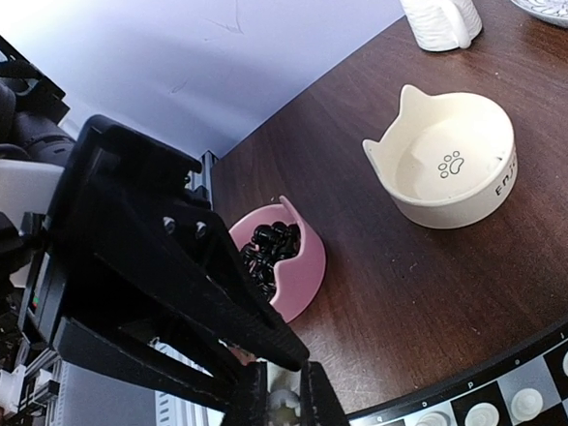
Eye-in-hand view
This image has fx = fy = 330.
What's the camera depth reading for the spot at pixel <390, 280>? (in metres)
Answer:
0.258
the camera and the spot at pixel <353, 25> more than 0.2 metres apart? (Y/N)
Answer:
Y.
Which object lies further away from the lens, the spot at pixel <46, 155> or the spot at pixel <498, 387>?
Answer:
spot at pixel <498, 387>
